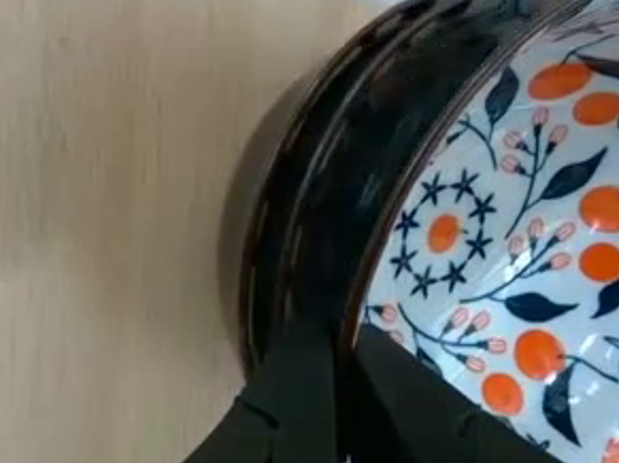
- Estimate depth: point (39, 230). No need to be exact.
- 21cm
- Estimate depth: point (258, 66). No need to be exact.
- 24cm
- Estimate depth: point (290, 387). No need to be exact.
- 8cm
